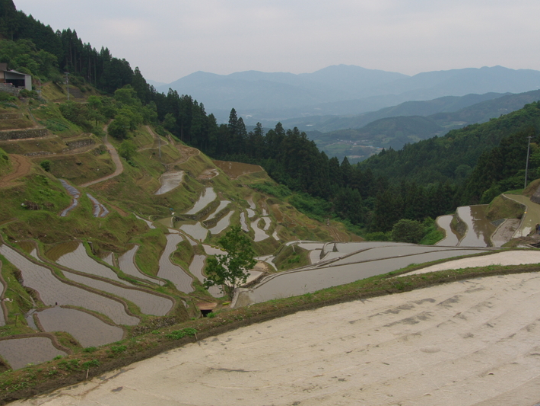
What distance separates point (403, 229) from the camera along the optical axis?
1861 inches

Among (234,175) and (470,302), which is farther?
(234,175)

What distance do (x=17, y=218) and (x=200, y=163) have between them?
145 feet

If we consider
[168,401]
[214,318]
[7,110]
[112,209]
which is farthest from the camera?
[7,110]

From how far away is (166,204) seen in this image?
50.0 m

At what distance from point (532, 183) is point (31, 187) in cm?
4774

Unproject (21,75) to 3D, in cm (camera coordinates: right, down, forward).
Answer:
(-3233, -1649, 5967)

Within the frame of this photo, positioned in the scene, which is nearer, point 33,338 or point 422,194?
point 33,338

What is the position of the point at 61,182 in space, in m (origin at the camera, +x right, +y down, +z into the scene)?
(-17.91, -1.71, 38.78)

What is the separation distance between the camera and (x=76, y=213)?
3236 centimetres

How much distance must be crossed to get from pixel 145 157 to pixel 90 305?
45.0m

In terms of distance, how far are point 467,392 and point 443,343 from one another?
213 cm

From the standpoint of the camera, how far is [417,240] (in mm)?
45550

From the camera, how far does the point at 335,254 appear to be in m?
29.6

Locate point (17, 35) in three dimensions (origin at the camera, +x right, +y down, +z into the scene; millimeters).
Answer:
(-44736, -29549, 81394)

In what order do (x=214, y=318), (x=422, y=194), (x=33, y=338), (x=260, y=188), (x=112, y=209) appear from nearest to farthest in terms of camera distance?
(x=214, y=318) < (x=33, y=338) < (x=112, y=209) < (x=422, y=194) < (x=260, y=188)

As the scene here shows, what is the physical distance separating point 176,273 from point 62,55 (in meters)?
69.4

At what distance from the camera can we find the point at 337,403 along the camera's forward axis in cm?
822

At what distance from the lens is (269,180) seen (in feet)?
255

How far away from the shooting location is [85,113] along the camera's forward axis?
202 ft

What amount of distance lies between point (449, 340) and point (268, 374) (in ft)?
15.8

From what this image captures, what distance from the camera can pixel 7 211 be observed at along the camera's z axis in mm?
28702
